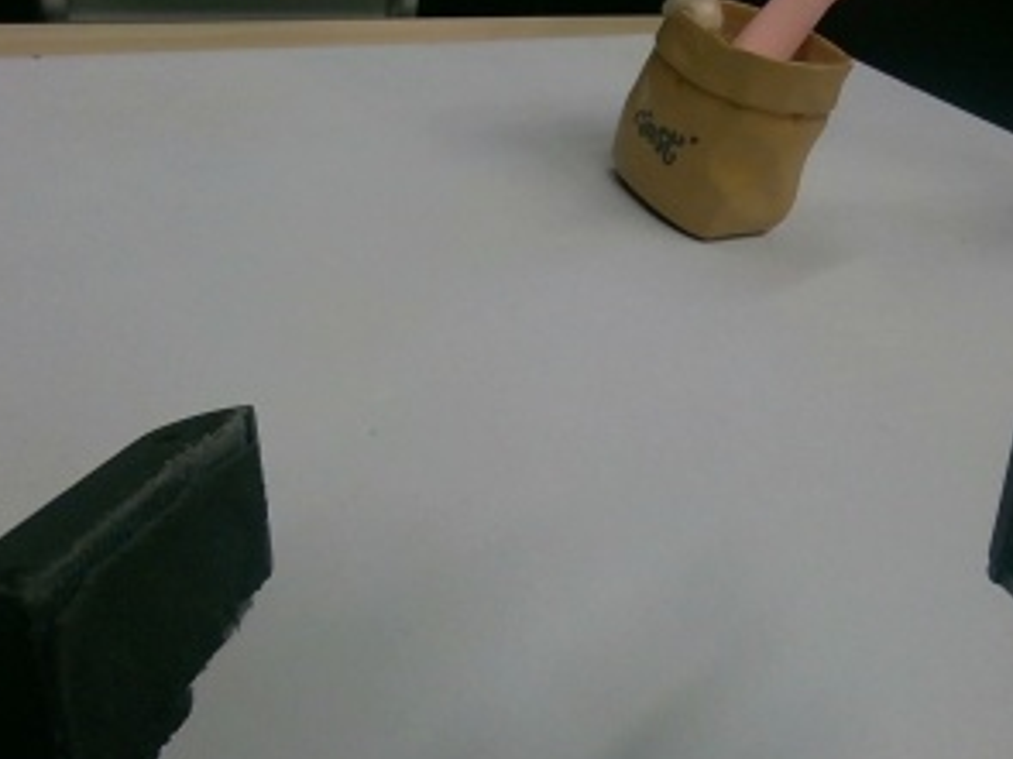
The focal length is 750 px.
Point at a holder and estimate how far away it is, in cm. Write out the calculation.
Pixel: (726, 128)
Edge pixels: (641, 77), (808, 148)
Size in the image = √((808 - 641)² + (148 - 77)²) = 181 px
Physical size ≈ 7.5 cm
Depth = focal length × physical size / size in the image = 750 × 7.5 / 181 = 31.1 cm
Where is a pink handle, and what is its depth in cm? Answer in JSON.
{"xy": [788, 12], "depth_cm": 29.5}
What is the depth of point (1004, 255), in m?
0.39
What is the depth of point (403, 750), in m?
0.14
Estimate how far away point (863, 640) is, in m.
0.18
